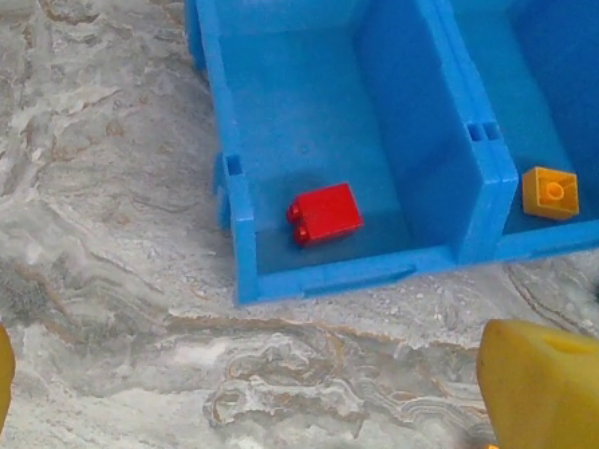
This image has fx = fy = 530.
Q1. If the blue tray at (x=414, y=59) were nudged toward the picture's centre line, which way would it travel, left or right?
A1. Left

Q2. Should a person facing the camera turn left to look at the blue tray at (x=414, y=59)?
A2. Yes

